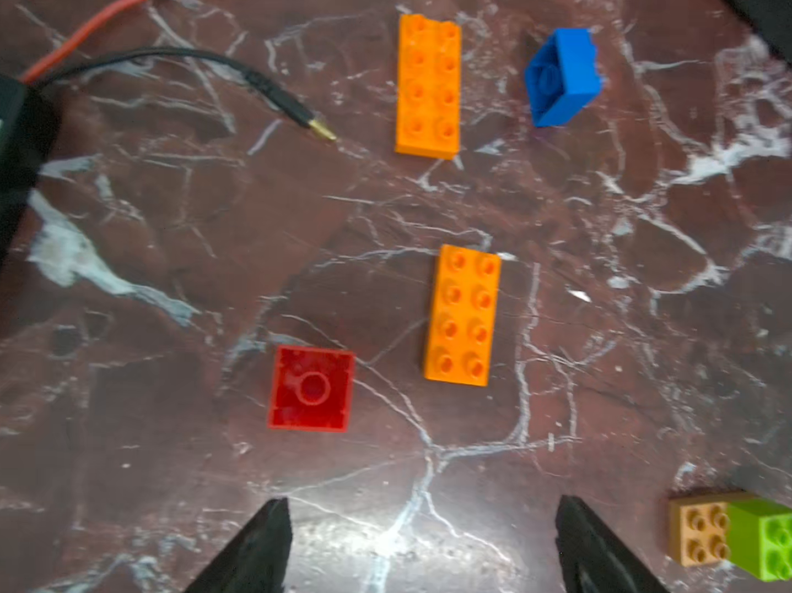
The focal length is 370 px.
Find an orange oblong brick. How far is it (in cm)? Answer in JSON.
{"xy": [429, 39], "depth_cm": 18.8}
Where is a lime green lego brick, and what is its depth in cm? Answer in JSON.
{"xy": [770, 535], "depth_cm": 20.1}
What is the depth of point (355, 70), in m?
0.190
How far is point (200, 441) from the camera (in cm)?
16.4
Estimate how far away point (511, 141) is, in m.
0.209
